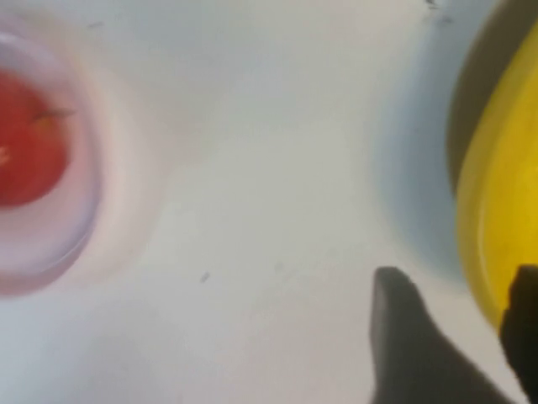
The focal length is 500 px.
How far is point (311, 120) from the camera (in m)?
0.260
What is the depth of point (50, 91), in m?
0.293
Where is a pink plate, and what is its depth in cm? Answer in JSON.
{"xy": [50, 244], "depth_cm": 31.5}
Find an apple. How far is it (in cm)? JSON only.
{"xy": [25, 143], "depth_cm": 29.4}
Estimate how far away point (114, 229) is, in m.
0.302
